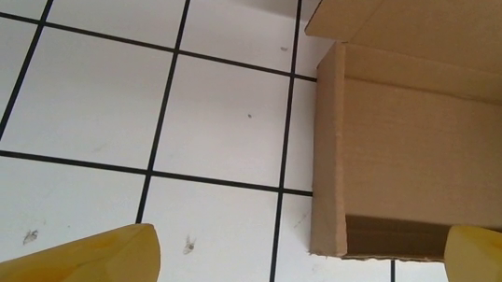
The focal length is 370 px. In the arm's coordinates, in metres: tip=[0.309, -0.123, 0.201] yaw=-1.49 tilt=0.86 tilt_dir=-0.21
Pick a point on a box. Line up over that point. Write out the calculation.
Box: at (457, 8)
Going straight down, the gripper lands at: (215, 243)
Error right in the image ≈ 0.123 m
Error up in the image ≈ 0.138 m
Image right, in the arm's axes = (cos(yaw), sin(yaw)) = (cos(-1.49), sin(-1.49)) = (0.081, -0.997)
Image up, in the arm's axes = (-sin(yaw), cos(yaw)) = (0.997, 0.081)
Move = error right × image right + error up × image up = 0.123 × (0.081, -0.997) + 0.138 × (0.997, 0.081) = (0.148, -0.111) m
New position = tip + move = (0.309, -0.123) + (0.148, -0.111) = (0.457, -0.234) m
Distance to move = √(0.148² + (-0.111)²) = 0.185 m
Lined up before moving (within 0.02 m)? 0.185 ≥ 0.02, so no
